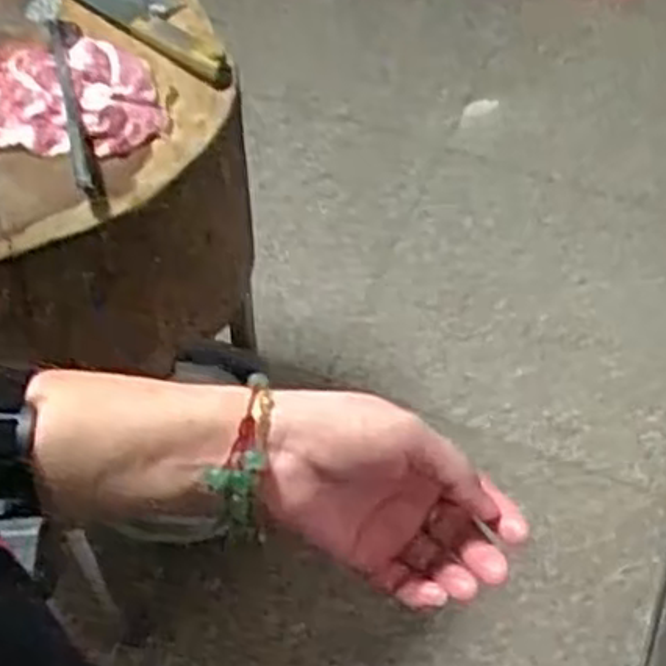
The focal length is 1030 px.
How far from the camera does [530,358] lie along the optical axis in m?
1.756

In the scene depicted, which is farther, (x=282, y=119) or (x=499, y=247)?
(x=282, y=119)

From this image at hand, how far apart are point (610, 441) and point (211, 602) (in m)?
0.667

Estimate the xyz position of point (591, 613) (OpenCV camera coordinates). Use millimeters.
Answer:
(374, 406, 1486)

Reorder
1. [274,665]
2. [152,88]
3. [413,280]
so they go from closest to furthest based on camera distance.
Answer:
[152,88], [274,665], [413,280]

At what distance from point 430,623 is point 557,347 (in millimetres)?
544

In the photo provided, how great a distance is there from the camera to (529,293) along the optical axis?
1.810 meters

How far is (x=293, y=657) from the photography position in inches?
57.98

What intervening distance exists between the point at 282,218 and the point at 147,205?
110.2 centimetres

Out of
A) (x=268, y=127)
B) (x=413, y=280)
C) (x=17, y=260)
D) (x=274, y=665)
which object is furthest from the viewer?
(x=268, y=127)

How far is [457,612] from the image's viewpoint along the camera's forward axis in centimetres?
146.6

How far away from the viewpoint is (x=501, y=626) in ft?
4.802

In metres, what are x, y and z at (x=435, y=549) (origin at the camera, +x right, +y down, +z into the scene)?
(0.052, 0.109, 0.520)

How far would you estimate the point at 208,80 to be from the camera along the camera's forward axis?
97.6 cm

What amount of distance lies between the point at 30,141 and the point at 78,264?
0.137 m

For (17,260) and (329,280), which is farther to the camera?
(329,280)

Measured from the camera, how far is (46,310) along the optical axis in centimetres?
86.9

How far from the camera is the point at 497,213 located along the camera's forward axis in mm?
1889

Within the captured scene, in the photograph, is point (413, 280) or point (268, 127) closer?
point (413, 280)

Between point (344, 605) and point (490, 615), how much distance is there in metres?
0.210

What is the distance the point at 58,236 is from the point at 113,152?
0.344ft

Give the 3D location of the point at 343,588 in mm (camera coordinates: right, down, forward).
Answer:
(15, 374, 1515)

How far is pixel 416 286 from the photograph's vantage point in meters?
1.835
